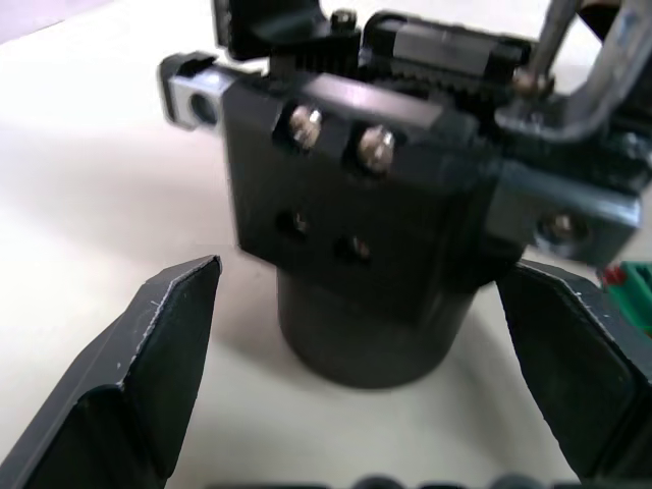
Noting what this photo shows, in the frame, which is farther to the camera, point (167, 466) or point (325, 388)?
point (325, 388)

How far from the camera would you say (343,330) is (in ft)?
0.26

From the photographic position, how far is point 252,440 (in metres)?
0.08

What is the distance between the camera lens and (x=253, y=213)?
62mm

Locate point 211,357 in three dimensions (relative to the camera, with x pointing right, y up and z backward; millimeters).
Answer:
(-27, -27, -95)

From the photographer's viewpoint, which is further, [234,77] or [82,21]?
[82,21]

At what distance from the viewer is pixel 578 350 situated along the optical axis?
6.6cm

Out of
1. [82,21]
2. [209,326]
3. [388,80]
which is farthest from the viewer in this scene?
[82,21]

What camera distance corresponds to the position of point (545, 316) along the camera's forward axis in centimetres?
7.4

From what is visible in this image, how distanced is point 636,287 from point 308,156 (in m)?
0.09

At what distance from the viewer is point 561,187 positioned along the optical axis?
5.2 centimetres

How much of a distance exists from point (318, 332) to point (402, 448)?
0.098ft

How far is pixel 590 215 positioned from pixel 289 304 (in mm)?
58

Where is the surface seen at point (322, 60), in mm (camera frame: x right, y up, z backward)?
(-1, 36, -78)

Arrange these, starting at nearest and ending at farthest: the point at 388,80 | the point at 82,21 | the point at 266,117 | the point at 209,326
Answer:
the point at 266,117 → the point at 388,80 → the point at 209,326 → the point at 82,21

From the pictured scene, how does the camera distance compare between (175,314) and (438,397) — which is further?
(438,397)

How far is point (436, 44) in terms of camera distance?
0.08 m

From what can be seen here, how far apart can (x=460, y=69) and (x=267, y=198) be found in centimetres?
4.6

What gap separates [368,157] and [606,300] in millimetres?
49

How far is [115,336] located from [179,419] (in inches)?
0.82

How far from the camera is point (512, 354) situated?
9.8cm

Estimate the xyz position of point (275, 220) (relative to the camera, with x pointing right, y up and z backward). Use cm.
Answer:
(-0.8, 0.3, -6.1)

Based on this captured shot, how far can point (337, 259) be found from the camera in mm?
59
